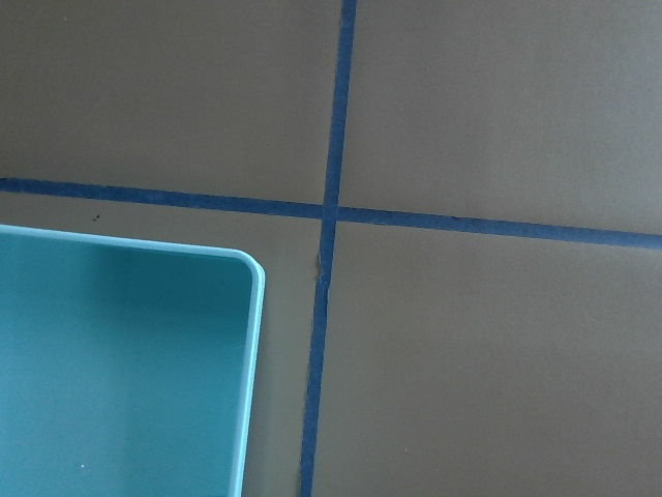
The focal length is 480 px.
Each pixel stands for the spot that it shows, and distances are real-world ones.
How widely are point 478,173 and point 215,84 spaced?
0.643 feet

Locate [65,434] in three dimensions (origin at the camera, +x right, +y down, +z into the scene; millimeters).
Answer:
(-181, 128, 325)

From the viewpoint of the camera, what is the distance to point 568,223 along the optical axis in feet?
1.124

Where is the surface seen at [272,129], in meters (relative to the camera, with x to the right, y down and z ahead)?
(-0.041, -0.082, 0.337)

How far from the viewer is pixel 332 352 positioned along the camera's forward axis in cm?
33.9

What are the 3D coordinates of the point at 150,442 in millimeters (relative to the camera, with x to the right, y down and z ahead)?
(-124, 134, 326)

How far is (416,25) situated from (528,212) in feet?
0.509

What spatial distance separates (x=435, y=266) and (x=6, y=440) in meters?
0.319

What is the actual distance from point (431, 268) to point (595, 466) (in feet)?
0.614

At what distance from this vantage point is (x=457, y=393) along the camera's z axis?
0.342 m

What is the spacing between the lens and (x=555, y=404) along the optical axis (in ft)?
1.127

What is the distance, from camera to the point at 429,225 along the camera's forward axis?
0.340 m

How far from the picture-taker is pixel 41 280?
0.326 meters

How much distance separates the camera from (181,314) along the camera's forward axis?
0.329 m

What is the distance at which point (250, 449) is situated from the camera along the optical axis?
0.339 metres

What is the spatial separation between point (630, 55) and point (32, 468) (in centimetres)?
51.0

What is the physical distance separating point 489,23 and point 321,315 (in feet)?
0.787

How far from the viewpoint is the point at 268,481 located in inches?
13.35
